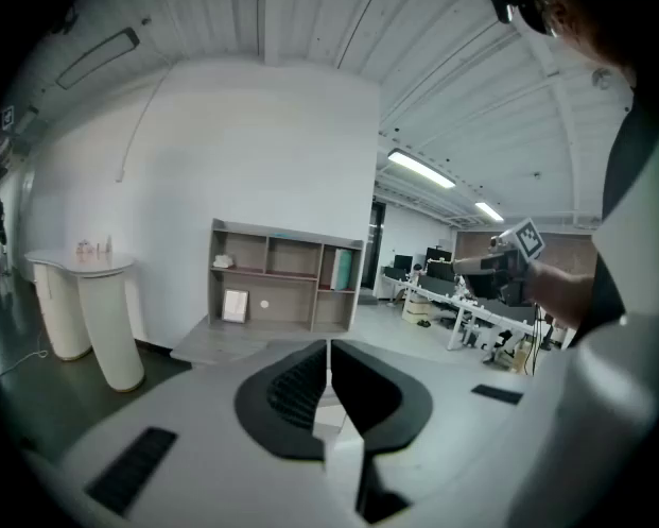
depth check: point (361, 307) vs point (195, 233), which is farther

point (361, 307)

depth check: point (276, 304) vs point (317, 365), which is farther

point (276, 304)

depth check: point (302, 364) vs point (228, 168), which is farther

point (228, 168)

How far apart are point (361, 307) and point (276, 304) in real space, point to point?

~302.4 cm

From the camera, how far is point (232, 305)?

~89.4 cm

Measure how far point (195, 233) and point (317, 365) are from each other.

~111.8 cm

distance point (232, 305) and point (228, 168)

~86.6 cm

